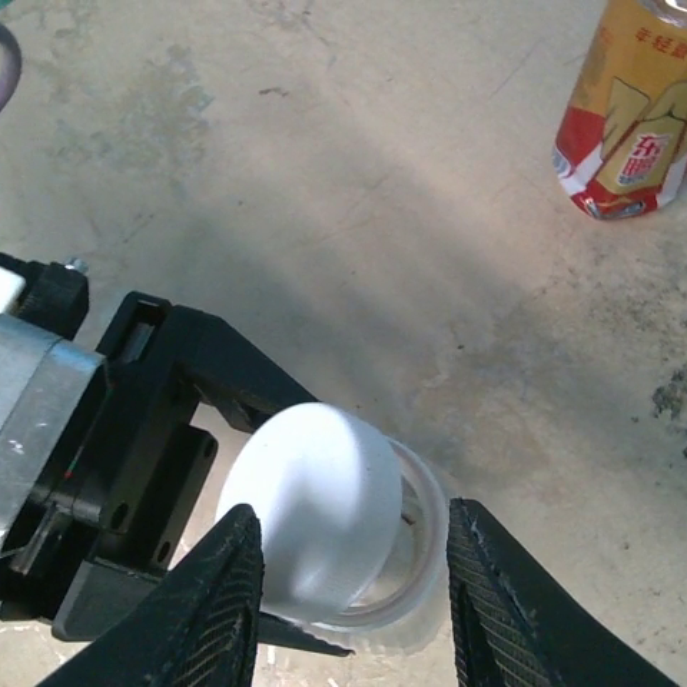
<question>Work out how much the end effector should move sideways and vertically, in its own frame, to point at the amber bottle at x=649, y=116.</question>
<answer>Move the gripper 13.4 centimetres right and 4.6 centimetres up.</answer>
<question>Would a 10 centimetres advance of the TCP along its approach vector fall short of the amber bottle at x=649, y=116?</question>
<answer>yes</answer>
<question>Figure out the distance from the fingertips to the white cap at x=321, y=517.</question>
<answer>About 0.8 centimetres from the white cap at x=321, y=517.</answer>
